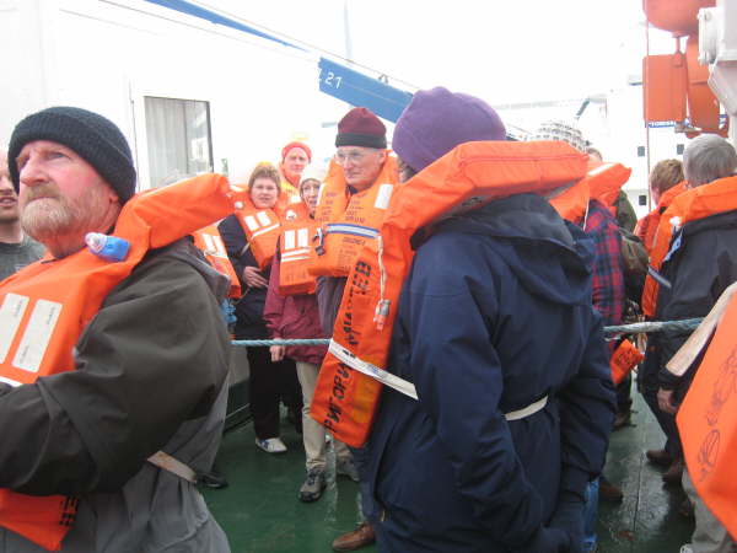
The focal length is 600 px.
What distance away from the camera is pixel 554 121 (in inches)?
118

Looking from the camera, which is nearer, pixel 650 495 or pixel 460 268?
pixel 460 268

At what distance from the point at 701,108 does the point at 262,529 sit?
16.6 ft

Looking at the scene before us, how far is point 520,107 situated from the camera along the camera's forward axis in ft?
66.0

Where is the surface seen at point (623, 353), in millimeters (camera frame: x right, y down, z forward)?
(1377, 415, 3250)

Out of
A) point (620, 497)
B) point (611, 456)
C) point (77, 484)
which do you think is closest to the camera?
point (77, 484)

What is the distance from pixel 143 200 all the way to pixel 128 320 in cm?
38

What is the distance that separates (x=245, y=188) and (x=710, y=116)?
164 inches

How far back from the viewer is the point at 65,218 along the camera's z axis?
1532 mm

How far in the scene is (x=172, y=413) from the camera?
4.29ft

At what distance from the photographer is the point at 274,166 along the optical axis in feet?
15.2

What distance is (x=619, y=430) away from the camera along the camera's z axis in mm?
4637

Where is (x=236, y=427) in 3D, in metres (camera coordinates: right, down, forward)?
(-1.07, 1.22, 4.89)

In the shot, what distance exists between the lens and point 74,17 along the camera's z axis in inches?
161

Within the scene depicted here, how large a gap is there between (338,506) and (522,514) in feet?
7.82

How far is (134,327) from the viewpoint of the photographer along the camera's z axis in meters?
1.29

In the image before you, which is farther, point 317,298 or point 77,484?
point 317,298

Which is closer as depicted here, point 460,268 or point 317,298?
point 460,268

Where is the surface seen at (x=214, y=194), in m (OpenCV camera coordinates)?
(-0.42, -0.22, 1.65)

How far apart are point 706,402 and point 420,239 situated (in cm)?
74

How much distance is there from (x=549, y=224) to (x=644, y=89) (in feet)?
15.1

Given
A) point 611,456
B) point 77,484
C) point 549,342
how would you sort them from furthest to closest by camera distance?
point 611,456 → point 549,342 → point 77,484

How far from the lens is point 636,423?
4.76m
